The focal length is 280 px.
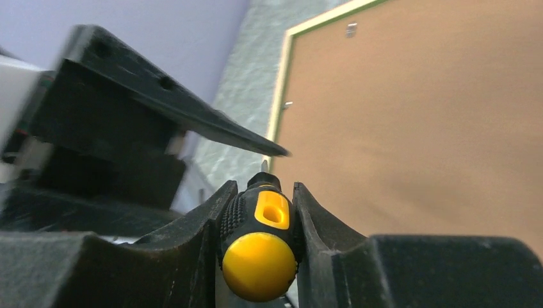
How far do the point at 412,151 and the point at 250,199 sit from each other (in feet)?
0.723

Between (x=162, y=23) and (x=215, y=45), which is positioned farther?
(x=215, y=45)

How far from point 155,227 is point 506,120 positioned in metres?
0.269

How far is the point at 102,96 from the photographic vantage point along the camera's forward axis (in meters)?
0.149

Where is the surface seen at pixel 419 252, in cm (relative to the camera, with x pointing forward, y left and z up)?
(3.3, -1.7, -1.2)

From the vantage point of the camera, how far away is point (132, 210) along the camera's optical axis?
15.0cm

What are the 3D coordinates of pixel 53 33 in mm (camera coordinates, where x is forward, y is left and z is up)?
(495, 402, 215)

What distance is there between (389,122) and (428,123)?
4.1 centimetres

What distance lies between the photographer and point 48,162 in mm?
137

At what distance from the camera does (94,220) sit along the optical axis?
0.139m

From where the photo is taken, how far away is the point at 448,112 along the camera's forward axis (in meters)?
0.256

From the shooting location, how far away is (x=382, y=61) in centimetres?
32.1

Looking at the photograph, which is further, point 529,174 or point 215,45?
point 215,45

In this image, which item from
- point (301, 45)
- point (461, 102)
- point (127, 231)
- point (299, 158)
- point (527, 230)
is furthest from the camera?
point (301, 45)

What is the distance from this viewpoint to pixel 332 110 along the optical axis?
0.366 meters

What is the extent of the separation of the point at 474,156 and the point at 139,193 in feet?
0.865

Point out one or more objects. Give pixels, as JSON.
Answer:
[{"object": "screwdriver", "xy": [259, 257]}]

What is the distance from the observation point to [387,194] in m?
0.286
